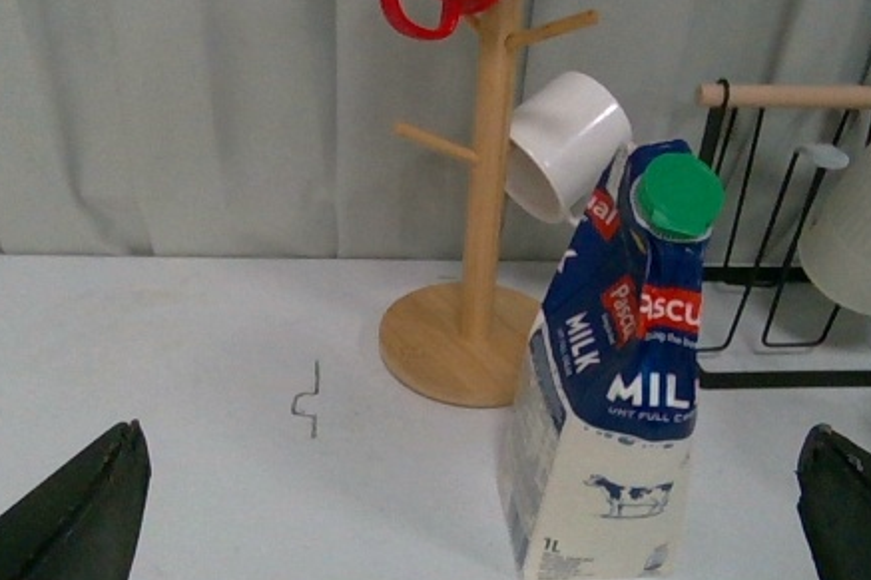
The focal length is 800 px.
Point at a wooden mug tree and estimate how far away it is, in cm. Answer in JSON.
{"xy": [451, 339], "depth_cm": 51.6}
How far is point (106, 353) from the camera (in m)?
0.525
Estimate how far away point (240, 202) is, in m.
0.581
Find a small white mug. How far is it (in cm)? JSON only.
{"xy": [571, 130], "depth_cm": 45.2}
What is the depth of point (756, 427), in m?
0.473
